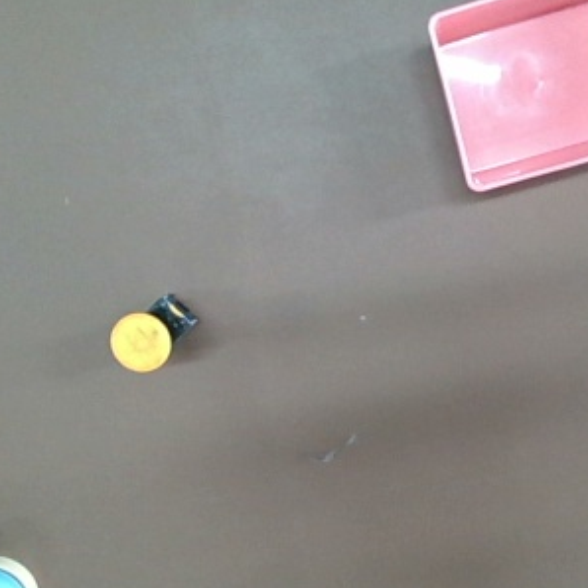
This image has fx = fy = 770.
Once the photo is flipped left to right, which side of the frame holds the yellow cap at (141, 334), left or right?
Right.
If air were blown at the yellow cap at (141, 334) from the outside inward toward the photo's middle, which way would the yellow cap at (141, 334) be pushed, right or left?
Right.
